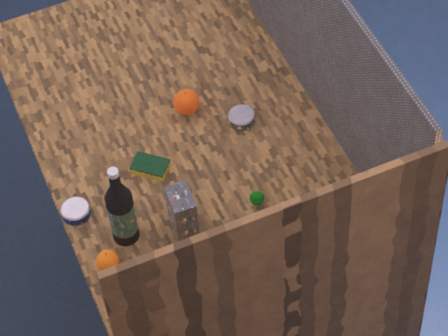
The distance of the can at pixel (241, 117) from the ball at pixel (257, 197) is about 0.3 m.
From the viewpoint of this photo, point (5, 143) is 4.6 m away.
The camera's distance to the can at pixel (241, 117) comes out to 3.4 m.
